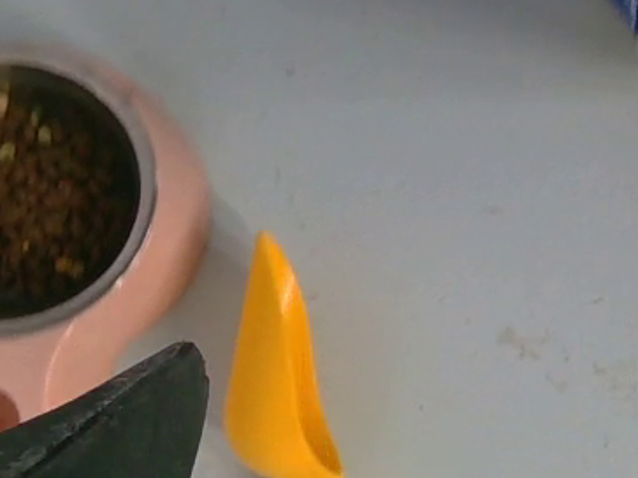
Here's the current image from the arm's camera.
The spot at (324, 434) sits 37.1 cm from the camera.
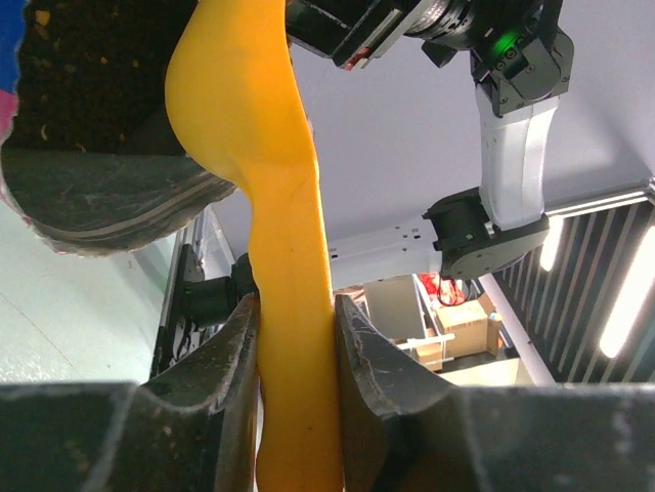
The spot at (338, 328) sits 11.4 cm from the camera.
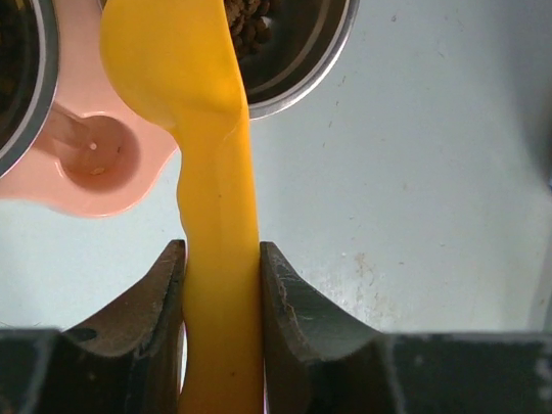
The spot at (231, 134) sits 12.7 cm from the camera.
